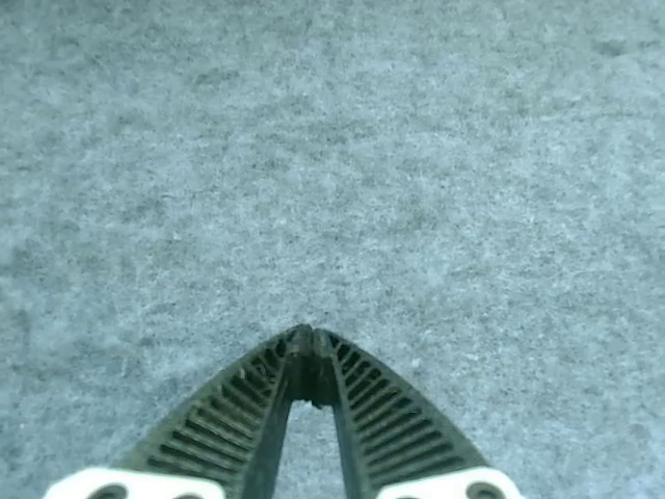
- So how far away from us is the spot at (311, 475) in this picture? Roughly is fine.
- It's about 0.14 m away.
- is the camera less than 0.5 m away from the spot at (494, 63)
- Yes.
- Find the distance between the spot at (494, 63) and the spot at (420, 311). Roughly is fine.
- Straight line: 0.12 m.
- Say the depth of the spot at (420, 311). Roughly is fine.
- I'd estimate 0.16 m.
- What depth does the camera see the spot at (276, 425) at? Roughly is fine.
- The spot at (276, 425) sits about 0.10 m away.
